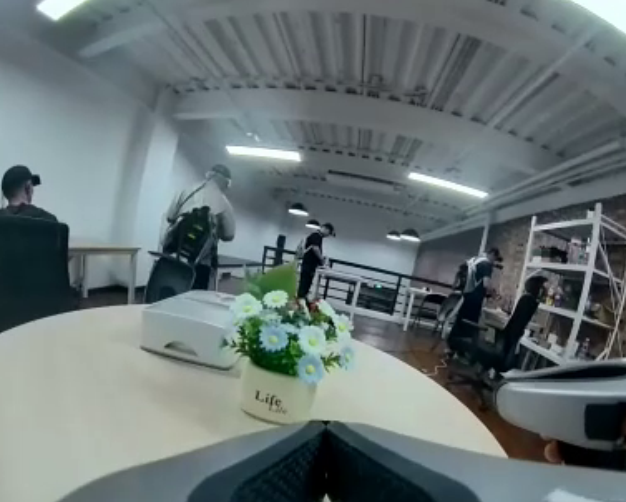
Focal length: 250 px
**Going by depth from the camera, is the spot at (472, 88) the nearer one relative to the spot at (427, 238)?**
Yes.

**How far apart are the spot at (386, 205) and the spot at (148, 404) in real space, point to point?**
516cm.

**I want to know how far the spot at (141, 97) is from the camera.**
286cm.

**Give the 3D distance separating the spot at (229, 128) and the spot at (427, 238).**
438cm.

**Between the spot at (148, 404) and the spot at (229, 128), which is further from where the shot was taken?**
The spot at (229, 128).

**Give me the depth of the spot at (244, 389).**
31cm.

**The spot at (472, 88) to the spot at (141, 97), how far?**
392cm.

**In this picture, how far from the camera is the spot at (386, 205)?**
501cm.

